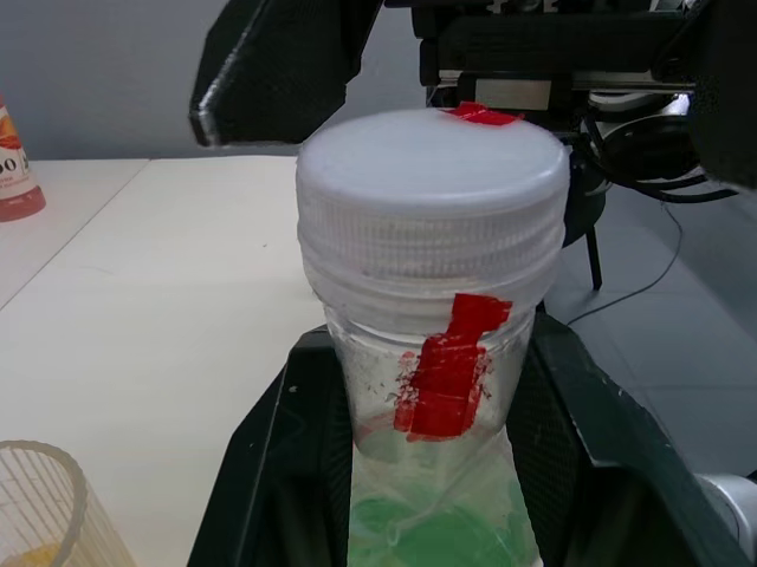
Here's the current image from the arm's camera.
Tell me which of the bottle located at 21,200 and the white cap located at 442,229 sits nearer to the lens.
For the bottle located at 21,200 versus the white cap located at 442,229, closer to the camera is the white cap.
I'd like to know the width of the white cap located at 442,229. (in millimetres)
A gripper closing on the white cap located at 442,229 needs an opening of about 33 millimetres.
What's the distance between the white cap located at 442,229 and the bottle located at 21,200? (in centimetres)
Measured in 3D, the distance from the white cap located at 442,229 to the bottle located at 21,200 is 56.9 centimetres.
